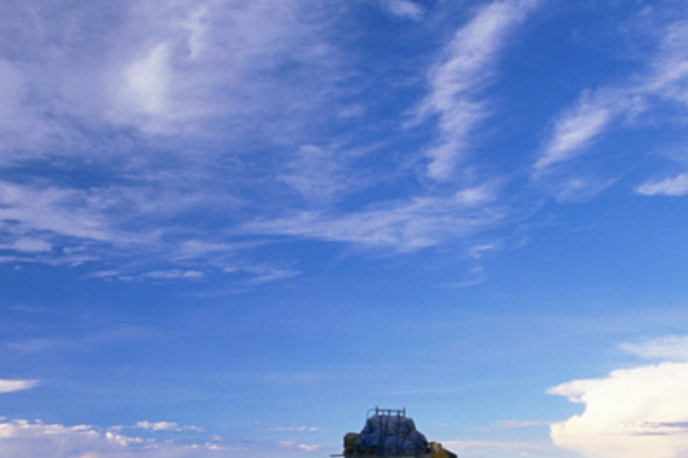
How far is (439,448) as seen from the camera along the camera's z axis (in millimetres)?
19396

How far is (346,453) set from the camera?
1907 centimetres

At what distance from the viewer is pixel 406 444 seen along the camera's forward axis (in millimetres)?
19107

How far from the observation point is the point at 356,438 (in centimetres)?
1908
